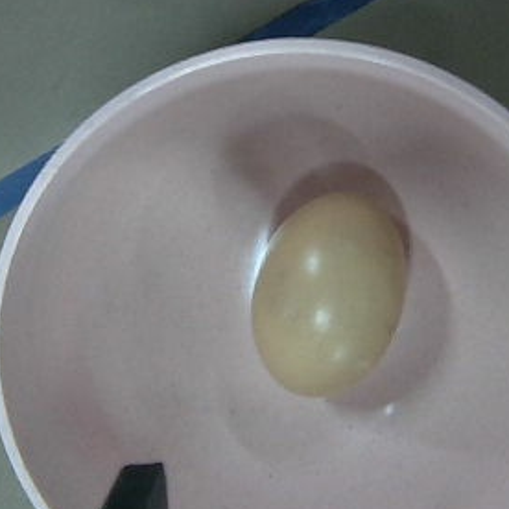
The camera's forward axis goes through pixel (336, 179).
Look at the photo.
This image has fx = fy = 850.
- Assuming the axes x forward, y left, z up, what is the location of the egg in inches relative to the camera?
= [8.8, 0.1, -1.1]
